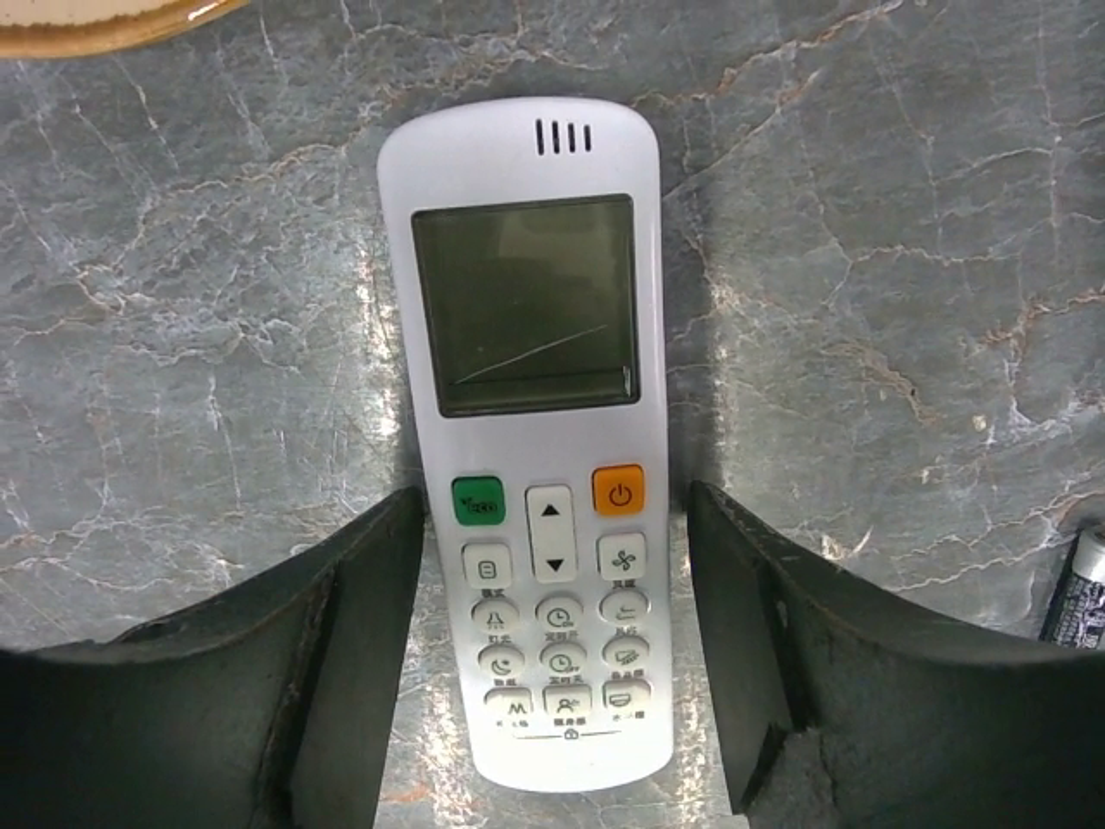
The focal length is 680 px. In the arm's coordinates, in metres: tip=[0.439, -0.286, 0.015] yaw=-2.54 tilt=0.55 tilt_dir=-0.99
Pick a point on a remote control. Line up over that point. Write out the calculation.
Remote control: pixel (527, 432)
Going straight down, the gripper lands at: (552, 504)
Gap right in the picture: about -0.005 m
Gap up in the picture: about 0.023 m
Picture right, in the arm's axes = (cos(yaw), sin(yaw)) = (cos(-2.54), sin(-2.54)) = (-0.824, -0.566)
Picture up, in the arm's axes = (-sin(yaw), cos(yaw)) = (0.566, -0.824)
Move = gap right * picture right + gap up * picture up = -0.005 * (-0.824, -0.566) + 0.023 * (0.566, -0.824) = (0.017, -0.016) m
Goal = tip + move = (0.439, -0.286) + (0.017, -0.016) = (0.456, -0.302) m
Length of the move = sqrt(0.017^2 + (-0.016)^2) = 0.023 m
Already lined up (within 0.02 m)? 0.023 >= 0.02, so no
